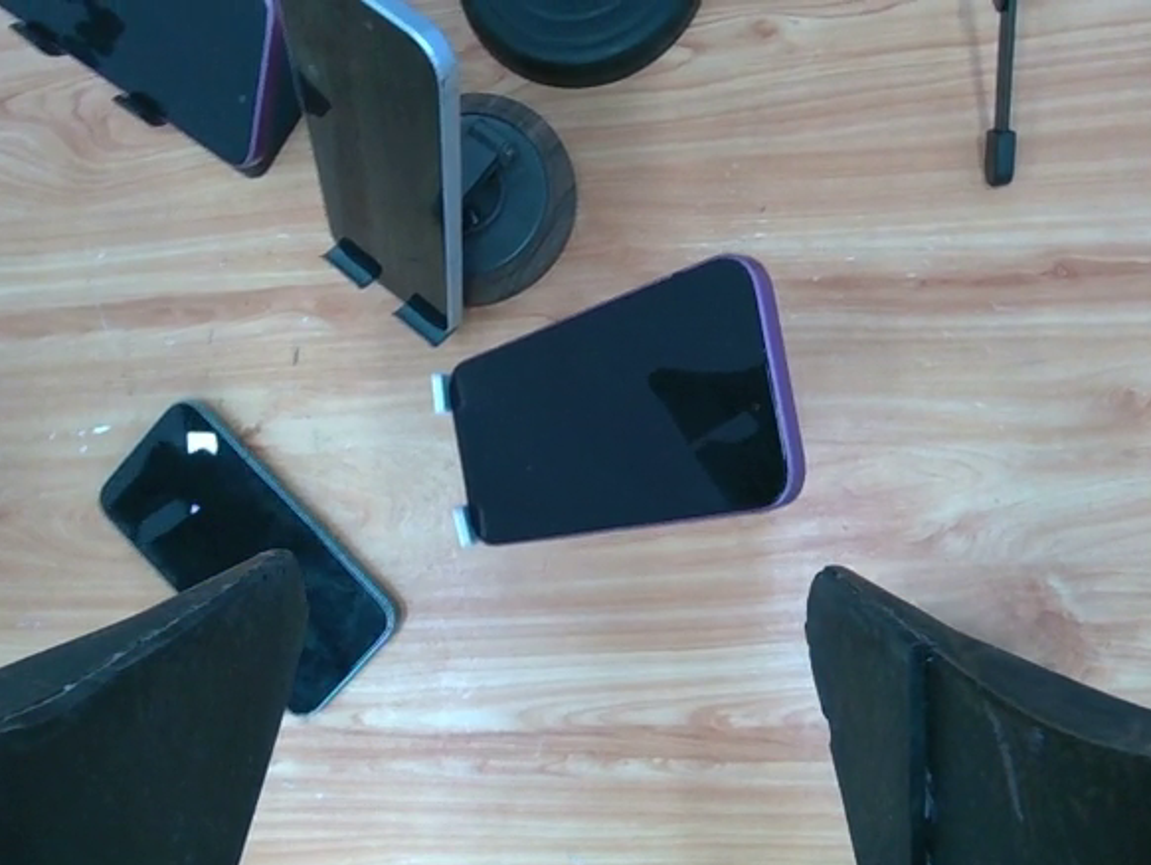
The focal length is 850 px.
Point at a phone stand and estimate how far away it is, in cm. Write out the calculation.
Pixel: (572, 44)
Edges: (483, 44), (671, 44)
Span in the image = 671 - 483 = 188 px
Physical span ≈ 8.2 cm
Depth = focal length × physical span / span in the image = 850 × 8.2 / 188 = 37.1 cm
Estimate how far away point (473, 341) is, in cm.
37.8
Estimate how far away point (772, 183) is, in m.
0.36
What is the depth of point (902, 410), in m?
0.35
